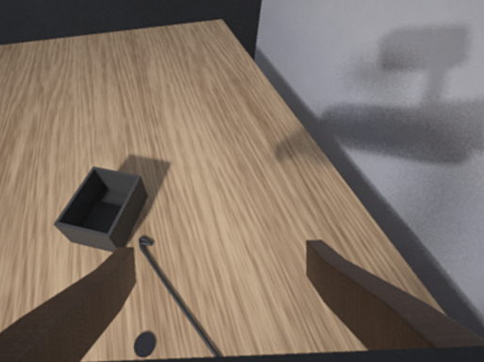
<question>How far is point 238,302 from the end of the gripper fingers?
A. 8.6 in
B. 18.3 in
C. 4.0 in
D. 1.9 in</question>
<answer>A</answer>
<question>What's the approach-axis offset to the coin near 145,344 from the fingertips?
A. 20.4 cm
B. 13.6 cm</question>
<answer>B</answer>
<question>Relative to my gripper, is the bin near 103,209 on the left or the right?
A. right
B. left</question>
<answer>B</answer>
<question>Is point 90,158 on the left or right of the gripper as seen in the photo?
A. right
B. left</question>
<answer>B</answer>
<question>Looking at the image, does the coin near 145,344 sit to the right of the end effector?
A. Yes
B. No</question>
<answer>B</answer>
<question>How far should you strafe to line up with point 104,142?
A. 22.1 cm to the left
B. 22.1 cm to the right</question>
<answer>A</answer>
